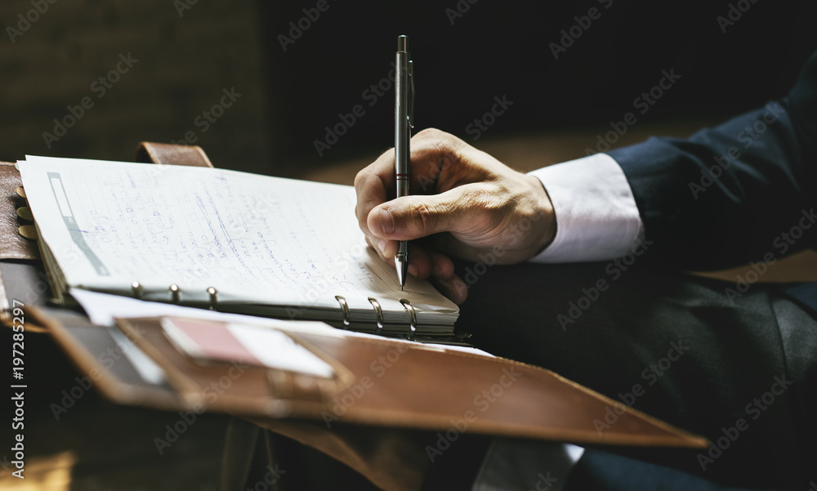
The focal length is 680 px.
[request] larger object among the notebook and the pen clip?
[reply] notebook
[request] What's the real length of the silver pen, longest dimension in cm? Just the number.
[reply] 14.1
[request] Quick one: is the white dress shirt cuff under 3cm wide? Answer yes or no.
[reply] no
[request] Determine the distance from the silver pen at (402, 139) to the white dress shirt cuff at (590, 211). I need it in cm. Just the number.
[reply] 13.8
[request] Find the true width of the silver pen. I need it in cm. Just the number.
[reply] 0.8
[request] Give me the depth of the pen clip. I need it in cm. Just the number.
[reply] 39.2
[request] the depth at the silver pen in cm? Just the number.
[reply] 37.7
